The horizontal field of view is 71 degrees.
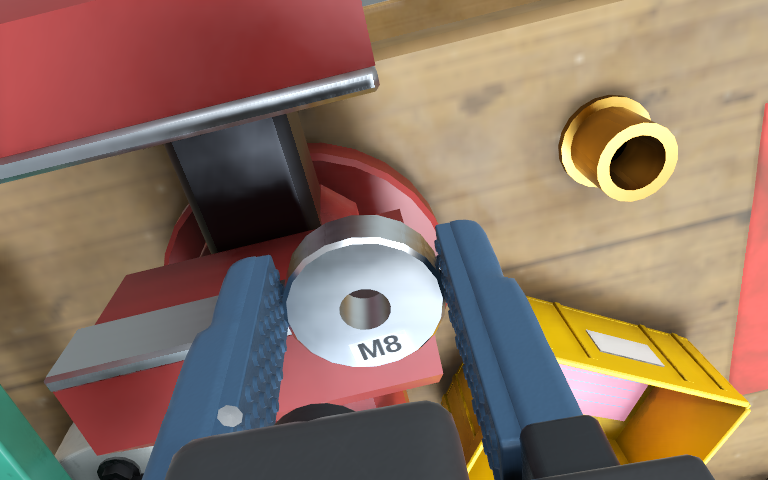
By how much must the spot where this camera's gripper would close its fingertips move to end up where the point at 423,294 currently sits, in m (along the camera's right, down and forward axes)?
(0.015, 0.005, -0.006)

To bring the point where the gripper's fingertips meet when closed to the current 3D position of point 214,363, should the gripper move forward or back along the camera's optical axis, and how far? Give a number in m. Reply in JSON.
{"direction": "back", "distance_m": 0.035}

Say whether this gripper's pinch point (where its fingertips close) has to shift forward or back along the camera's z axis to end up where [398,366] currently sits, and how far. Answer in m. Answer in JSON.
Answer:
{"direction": "forward", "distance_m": 0.048}

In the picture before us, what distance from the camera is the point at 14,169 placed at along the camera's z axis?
0.132 m

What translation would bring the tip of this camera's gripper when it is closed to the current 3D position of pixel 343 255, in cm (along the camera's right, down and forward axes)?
(-0.3, -0.4, -1.2)

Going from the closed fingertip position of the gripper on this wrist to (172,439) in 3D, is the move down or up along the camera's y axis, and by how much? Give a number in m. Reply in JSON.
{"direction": "down", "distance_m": 0.023}

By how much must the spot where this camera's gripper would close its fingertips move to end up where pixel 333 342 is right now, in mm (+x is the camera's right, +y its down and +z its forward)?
(-6, 17, 0)

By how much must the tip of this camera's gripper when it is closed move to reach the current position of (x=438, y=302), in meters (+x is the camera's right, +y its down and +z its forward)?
(0.018, 0.007, -0.004)

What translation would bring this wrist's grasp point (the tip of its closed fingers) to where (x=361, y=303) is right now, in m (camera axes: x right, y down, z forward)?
(0.000, 0.009, 0.007)

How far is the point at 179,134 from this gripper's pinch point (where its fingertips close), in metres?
0.056

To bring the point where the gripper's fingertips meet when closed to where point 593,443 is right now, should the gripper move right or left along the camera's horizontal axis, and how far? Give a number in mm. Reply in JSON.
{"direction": "right", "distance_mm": 32}

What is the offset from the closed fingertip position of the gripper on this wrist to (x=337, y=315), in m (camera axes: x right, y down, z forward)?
(-0.005, 0.010, -0.004)

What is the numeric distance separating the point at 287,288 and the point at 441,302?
3.5cm

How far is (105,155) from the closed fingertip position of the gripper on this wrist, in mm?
70

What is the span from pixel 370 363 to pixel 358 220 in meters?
0.037

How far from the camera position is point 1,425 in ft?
0.889

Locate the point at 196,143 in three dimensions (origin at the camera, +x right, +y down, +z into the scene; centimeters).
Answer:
(-7.3, -3.7, 20.8)

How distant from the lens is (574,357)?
308 mm

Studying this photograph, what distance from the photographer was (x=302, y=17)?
12.5cm

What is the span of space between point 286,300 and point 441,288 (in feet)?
0.115
